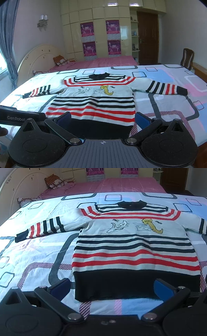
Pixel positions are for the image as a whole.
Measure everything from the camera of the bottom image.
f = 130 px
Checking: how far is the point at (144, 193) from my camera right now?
30.0 in
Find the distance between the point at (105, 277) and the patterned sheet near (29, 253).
11.7 in
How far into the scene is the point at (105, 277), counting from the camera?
12.3 in
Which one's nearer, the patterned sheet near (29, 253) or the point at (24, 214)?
the patterned sheet near (29, 253)
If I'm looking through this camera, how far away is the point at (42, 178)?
64.7 in
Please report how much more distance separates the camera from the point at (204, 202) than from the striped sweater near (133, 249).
11.9 in
